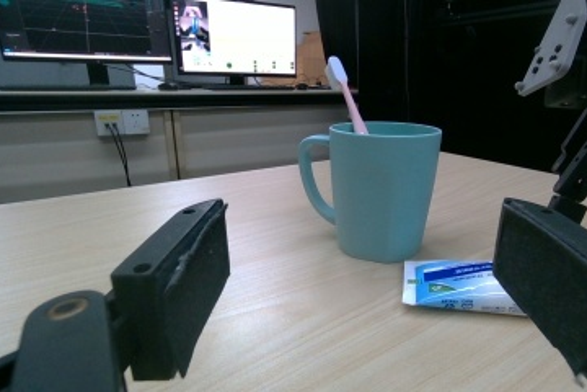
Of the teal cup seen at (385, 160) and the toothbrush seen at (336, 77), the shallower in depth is the teal cup.
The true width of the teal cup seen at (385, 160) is 111 mm.
